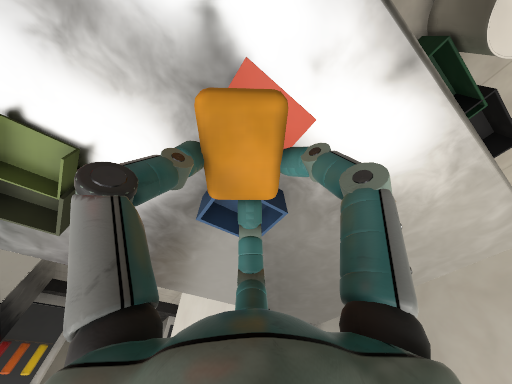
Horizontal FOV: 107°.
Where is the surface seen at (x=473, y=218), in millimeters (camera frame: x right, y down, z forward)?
(454, 55, 395)

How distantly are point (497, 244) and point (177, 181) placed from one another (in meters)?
0.736

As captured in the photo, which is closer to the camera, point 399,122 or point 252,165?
point 252,165

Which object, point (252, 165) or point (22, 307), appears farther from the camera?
point (22, 307)

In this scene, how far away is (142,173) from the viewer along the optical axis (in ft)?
0.252

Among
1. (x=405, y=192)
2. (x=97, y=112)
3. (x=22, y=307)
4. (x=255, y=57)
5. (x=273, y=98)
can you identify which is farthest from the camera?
(x=22, y=307)

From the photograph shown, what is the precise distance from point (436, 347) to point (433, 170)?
2.549 meters

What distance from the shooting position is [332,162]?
0.089 meters

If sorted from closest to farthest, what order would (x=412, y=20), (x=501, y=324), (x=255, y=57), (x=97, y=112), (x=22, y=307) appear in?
(x=255, y=57), (x=97, y=112), (x=412, y=20), (x=501, y=324), (x=22, y=307)

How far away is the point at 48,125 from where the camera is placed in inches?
9.80

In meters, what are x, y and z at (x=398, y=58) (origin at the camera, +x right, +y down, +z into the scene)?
(0.162, -0.152, 0.215)

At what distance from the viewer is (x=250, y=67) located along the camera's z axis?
0.694 feet

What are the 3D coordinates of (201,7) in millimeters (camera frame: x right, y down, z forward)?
(-53, -179, 184)

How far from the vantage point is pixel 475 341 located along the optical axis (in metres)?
1.632

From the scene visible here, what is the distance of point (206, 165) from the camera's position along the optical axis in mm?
114

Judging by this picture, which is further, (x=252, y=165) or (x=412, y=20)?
(x=412, y=20)

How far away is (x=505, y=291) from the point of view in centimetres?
161.8

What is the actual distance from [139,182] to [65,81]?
25.8 cm

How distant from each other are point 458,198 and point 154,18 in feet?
1.784

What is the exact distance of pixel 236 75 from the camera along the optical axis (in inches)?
8.50

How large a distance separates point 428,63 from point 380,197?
26.8 centimetres

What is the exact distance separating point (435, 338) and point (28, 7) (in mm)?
3006

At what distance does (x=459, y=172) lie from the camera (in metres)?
0.319
